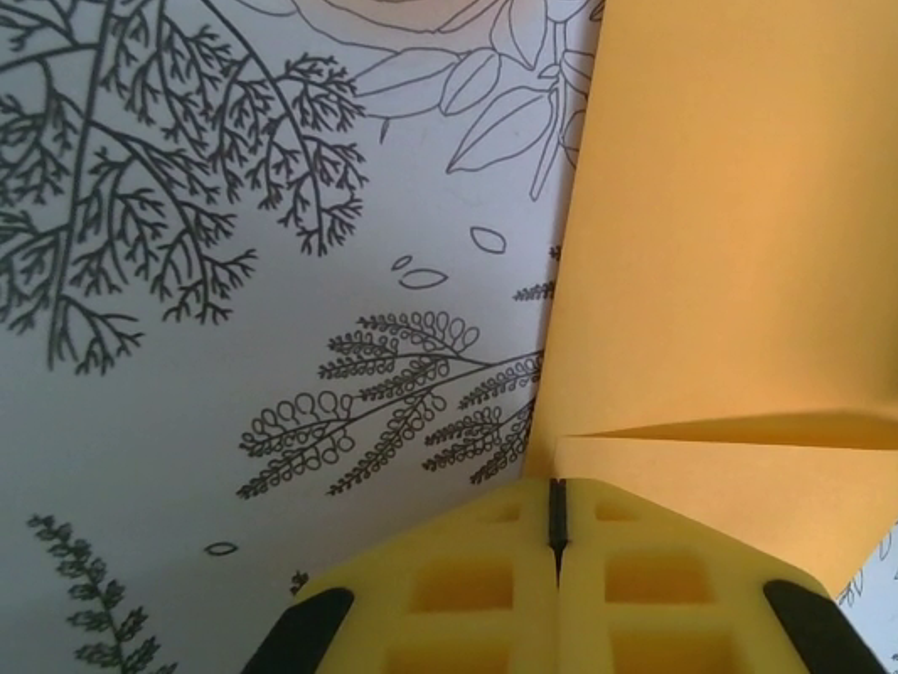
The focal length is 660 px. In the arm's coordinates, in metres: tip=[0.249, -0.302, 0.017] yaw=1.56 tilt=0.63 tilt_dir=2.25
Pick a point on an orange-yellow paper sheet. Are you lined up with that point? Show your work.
Orange-yellow paper sheet: at (747, 371)
Where the gripper would land if it went straight down: (548, 503)
Gap right in the picture ≈ 0.038 m
Gap up in the picture ≈ 0.015 m
Picture right, in the arm's axes = (cos(yaw), sin(yaw)) = (cos(1.56), sin(1.56)) = (0.011, 1.000)
Picture up, in the arm's axes = (-sin(yaw), cos(yaw)) = (-1.000, 0.011)
Move = gap right × picture right + gap up × picture up = 0.038 × (0.011, 1.000) + 0.015 × (-1.000, 0.011) = (-0.015, 0.038) m
New position = tip + move = (0.249, -0.302) + (-0.015, 0.038) = (0.234, -0.264) m
Distance to move = √((-0.015)² + 0.038²) = 0.041 m
Lined up (within 0.02 m)? 0.041 ≥ 0.02, so no
